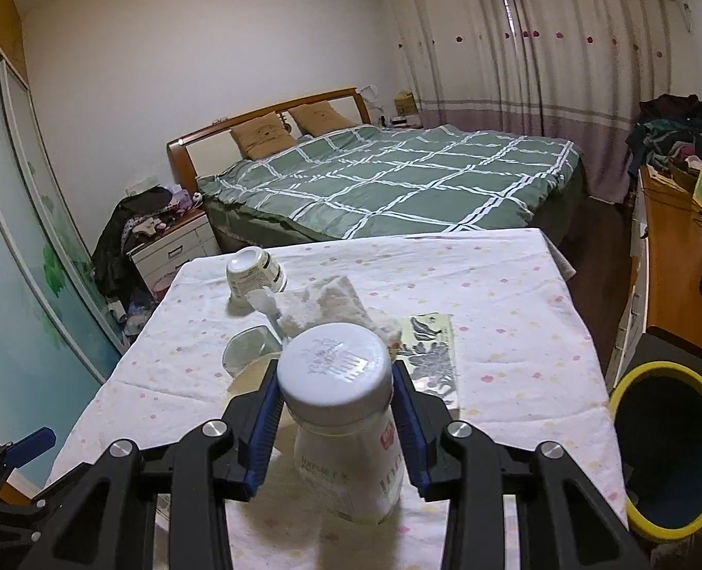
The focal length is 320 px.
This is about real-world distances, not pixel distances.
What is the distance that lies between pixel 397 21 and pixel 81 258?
3.72m

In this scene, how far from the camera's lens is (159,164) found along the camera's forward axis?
1.95 meters

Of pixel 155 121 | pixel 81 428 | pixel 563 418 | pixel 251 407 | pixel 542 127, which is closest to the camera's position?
pixel 251 407

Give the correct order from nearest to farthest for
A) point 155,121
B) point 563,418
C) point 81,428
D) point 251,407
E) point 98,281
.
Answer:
1. point 251,407
2. point 563,418
3. point 81,428
4. point 98,281
5. point 155,121

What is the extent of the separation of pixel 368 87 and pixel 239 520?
11.484ft

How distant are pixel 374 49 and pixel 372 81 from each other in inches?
16.28

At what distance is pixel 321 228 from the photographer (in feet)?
3.73

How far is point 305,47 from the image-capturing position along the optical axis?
2349 mm

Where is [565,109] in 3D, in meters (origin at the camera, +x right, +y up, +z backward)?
(1.898, 1.531, -1.989)

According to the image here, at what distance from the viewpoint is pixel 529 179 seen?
1.06 m

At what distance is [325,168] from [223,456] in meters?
1.93

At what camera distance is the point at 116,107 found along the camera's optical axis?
1.56 metres

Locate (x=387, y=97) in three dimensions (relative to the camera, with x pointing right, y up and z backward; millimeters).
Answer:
(434, 2119, -3133)

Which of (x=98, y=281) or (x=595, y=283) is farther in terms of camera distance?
(x=98, y=281)

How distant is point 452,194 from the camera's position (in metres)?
1.08

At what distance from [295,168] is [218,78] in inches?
43.06

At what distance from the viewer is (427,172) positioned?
1.39 meters

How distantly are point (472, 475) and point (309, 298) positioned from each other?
0.755 ft

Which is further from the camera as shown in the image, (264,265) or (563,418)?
(264,265)

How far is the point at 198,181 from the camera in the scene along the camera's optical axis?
6.763 ft

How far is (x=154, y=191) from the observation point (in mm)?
1807

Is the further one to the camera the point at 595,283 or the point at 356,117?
the point at 356,117

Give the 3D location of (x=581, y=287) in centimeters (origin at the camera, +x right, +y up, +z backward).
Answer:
(128.9, -0.5, -143.1)
